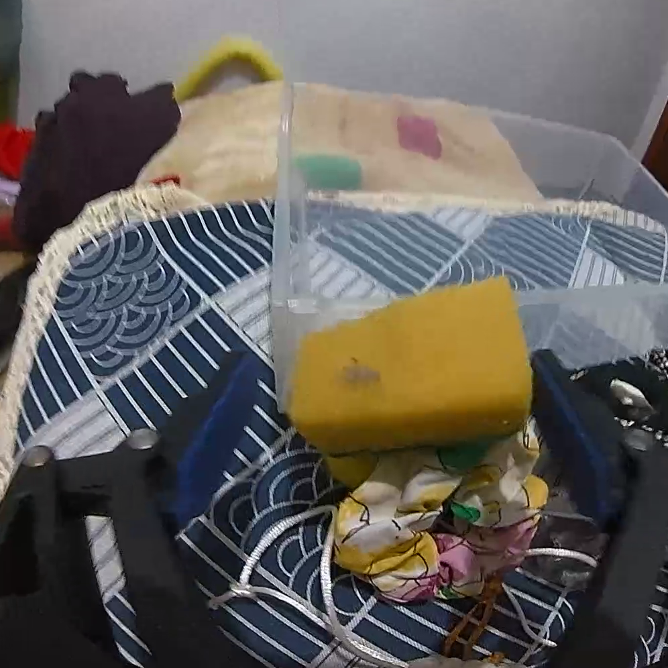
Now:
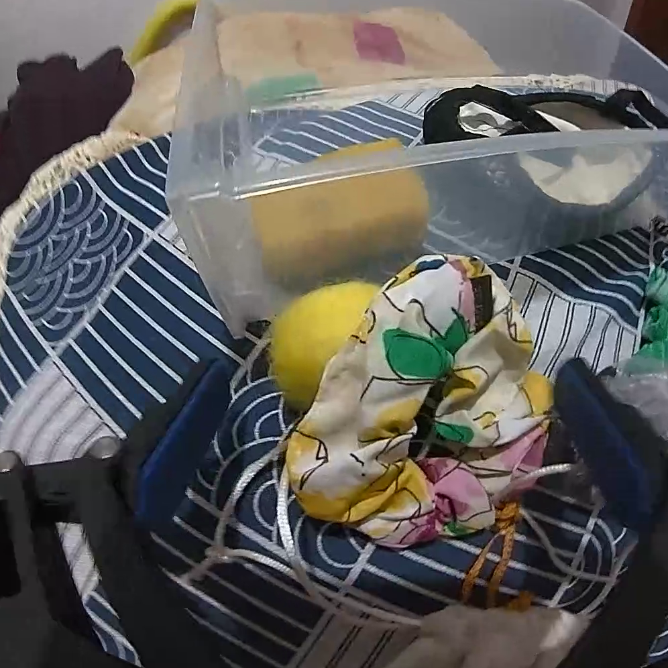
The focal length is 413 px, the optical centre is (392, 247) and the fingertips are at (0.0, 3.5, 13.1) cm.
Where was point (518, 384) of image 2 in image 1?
[522, 483]
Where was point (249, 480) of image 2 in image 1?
[278, 534]
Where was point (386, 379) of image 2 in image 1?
[434, 468]
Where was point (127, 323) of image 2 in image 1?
[178, 378]
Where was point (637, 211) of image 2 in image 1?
[637, 343]
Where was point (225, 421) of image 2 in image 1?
[261, 478]
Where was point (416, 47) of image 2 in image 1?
[453, 143]
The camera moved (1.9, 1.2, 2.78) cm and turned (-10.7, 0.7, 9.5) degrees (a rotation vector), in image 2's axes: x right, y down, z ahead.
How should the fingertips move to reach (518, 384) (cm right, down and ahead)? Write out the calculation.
In image 1: (522, 483)
Lens distortion: too large to triangulate
Depth ≈ 11.2 cm
Right of the camera ≈ 3.7 cm
Down from the camera ≈ 4.0 cm
From the fingertips = (right, down, depth) - fingertips = (3.7, 4.0, 11.2) - (0.0, 3.5, 13.1) = (3.7, 0.5, -1.9) cm
Between the fingers? maybe
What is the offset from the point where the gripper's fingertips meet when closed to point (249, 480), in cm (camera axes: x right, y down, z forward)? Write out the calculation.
In image 1: (278, 534)
Lens distortion: too large to triangulate
Depth ≈ 11.4 cm
Right of the camera ≈ -4.7 cm
Down from the camera ≈ 7.6 cm
From the fingertips = (right, down, depth) - fingertips = (-4.7, 7.6, 11.4) - (0.0, 3.5, 13.1) = (-4.7, 4.1, -1.7) cm
Between the fingers? no
